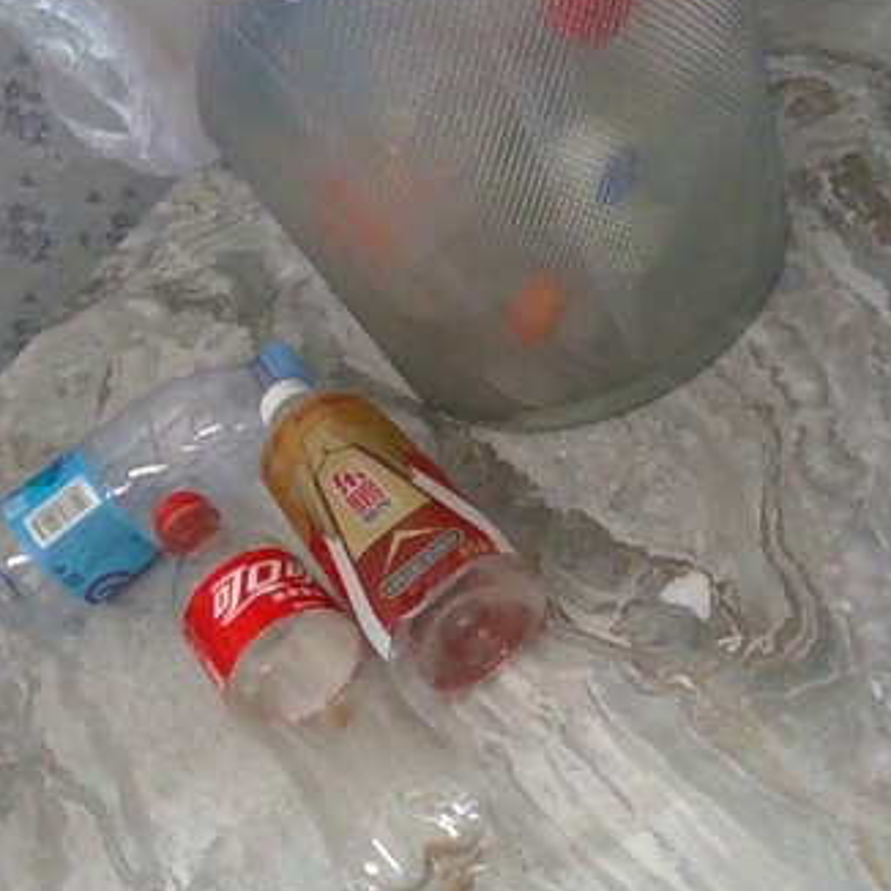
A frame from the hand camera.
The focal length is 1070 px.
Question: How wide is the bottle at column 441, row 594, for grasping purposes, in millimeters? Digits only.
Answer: 60

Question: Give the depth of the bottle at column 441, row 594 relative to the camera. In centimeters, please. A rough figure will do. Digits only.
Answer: 39

